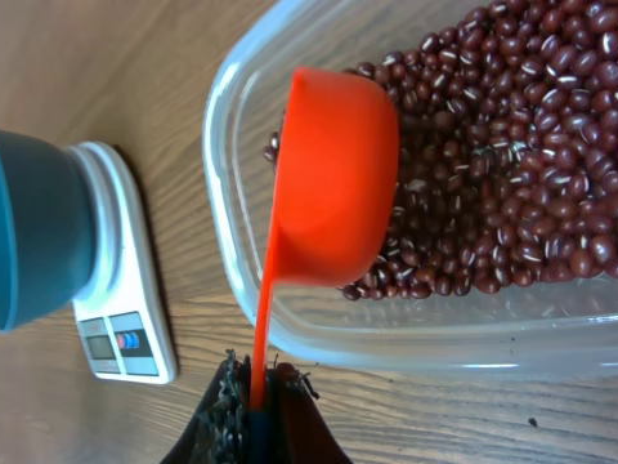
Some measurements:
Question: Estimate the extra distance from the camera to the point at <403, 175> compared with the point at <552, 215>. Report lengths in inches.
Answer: 1.3

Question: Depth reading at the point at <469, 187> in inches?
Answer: 6.2

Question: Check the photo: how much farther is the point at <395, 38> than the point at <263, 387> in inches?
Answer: 4.2

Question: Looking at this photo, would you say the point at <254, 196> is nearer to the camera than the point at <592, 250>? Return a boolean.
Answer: False

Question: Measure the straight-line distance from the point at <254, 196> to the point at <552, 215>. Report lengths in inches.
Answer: 4.0

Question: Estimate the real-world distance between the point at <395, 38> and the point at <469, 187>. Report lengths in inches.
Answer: 3.0

